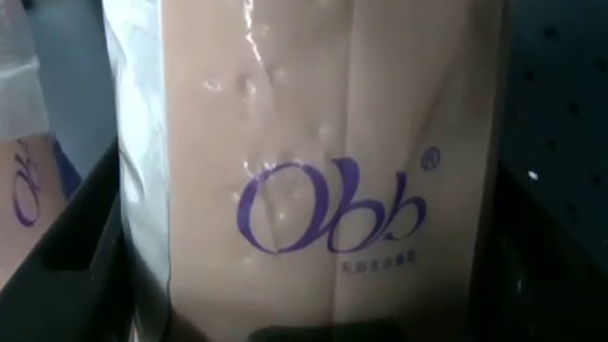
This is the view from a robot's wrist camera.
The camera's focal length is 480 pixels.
Q1. camera to the spot at pixel (289, 87) distance pls
A1. 7.0 centimetres

Q2. What's the camera's distance to the spot at pixel (288, 136)?
A2. 7.3 centimetres

Q3. Which has the larger distance to the camera, the spot at pixel (12, 39) or the spot at pixel (258, 120)?
A3. the spot at pixel (12, 39)

Q4. What's the camera depth reading for the spot at pixel (337, 108)?
A4. 7.2 centimetres

Q5. The spot at pixel (84, 106) — depth?
A5. 41.7 centimetres

Q6. How far into the scene is the spot at pixel (284, 131), counting from the camera?
A6. 7.3 centimetres

Q7. how far is the spot at pixel (337, 108) from the spot at pixel (289, 87) in real life
A7. 0.8 centimetres

Q8. I need the actual distance from the spot at pixel (12, 39) to the spot at pixel (258, 120), not the on-screen one.
A8. 16.3 centimetres

